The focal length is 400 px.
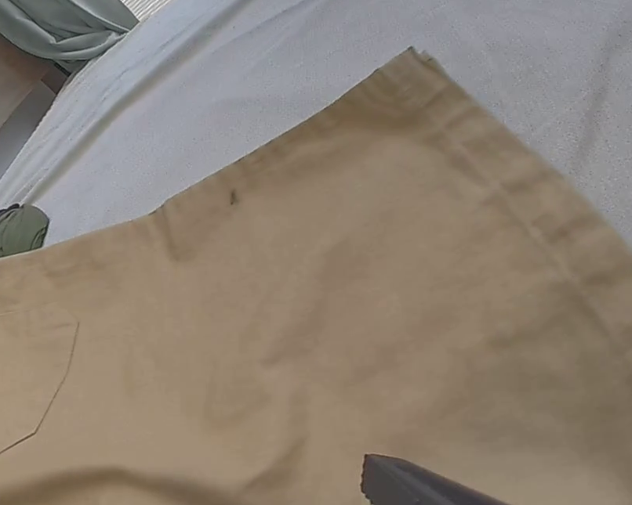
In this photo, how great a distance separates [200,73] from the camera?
457 mm

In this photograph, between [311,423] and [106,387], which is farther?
[106,387]

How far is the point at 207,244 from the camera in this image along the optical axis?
0.223m

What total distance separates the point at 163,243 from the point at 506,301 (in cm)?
18.7

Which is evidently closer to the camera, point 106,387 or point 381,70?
point 106,387

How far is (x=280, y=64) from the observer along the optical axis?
0.359 m

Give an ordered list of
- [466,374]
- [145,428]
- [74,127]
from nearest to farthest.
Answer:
[466,374] < [145,428] < [74,127]

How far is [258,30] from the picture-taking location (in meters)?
0.437

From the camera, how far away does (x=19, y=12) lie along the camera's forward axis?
2.926ft

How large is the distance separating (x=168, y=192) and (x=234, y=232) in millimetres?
134

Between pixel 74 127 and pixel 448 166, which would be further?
pixel 74 127

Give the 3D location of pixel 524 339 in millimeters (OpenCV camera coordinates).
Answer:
(71, 28, 136)

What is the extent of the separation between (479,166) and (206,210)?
0.486ft

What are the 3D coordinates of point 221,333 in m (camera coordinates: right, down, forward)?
(-0.043, 0.038, 0.185)

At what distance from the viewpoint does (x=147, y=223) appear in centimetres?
25.0

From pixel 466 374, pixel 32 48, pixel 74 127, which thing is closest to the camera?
pixel 466 374

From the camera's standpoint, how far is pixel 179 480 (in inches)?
5.55

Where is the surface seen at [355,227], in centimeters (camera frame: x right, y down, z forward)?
(1.8, -1.1, 19.2)

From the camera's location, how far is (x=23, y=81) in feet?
3.271

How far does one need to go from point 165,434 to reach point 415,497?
0.402 ft

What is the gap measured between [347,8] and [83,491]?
42.2 cm

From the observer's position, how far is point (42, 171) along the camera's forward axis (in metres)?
0.598

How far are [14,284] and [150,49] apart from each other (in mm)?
659
